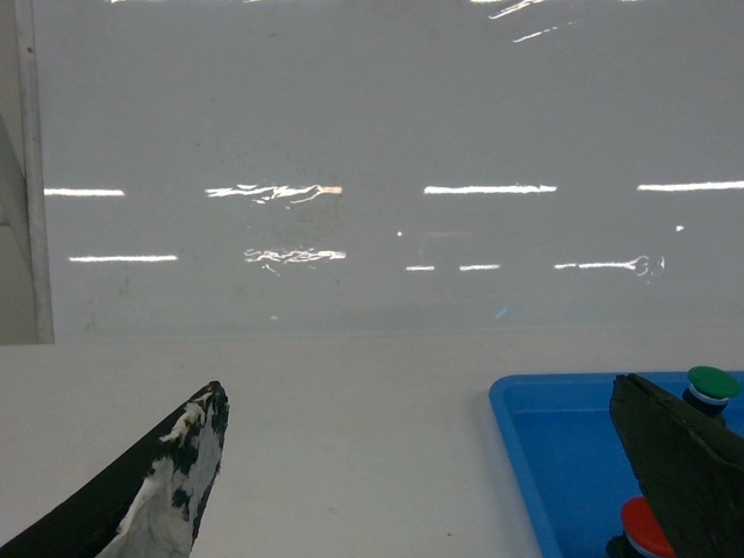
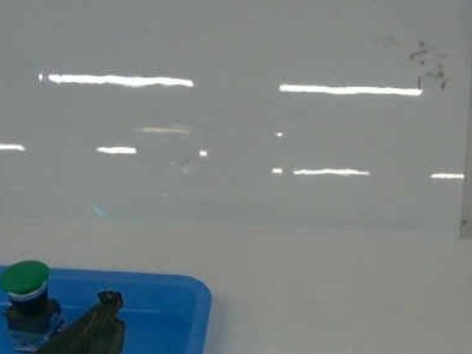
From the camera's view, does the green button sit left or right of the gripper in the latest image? left
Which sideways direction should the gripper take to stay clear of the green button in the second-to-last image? left
